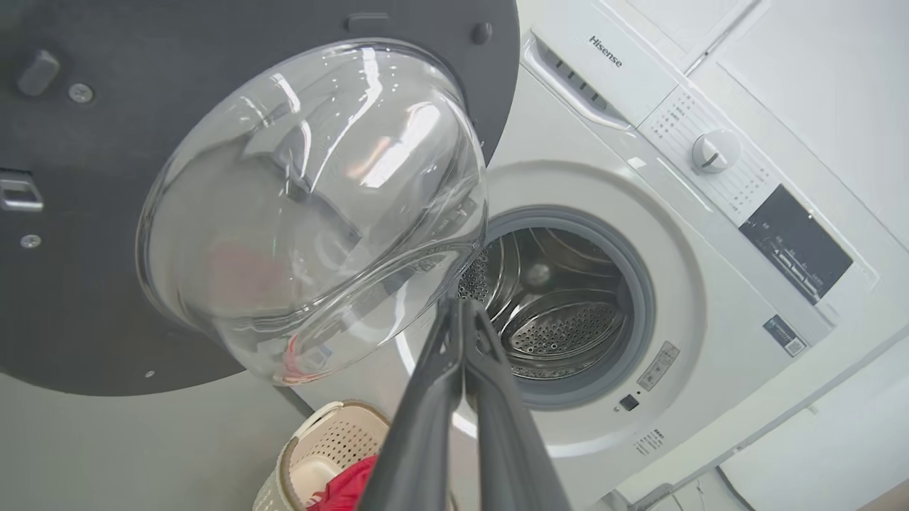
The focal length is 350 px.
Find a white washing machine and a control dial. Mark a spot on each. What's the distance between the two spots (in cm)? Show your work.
White washing machine: pixel (626, 167), depth: about 44.5 cm
Control dial: pixel (718, 146), depth: about 40.5 cm
Offset in the image plane: about 9.4 cm
Depth offset = 44.5 - 40.5 = 4.0 cm
Straight-line distance = sqrt(offset in the image plane^2 + depth offset^2) = sqrt(9.4^2 + 4.0^2) = 10.2 cm
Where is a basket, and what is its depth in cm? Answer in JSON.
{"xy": [339, 437], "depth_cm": 57.2}
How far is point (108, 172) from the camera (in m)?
0.134
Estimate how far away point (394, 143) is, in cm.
17.6
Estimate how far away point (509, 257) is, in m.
0.868
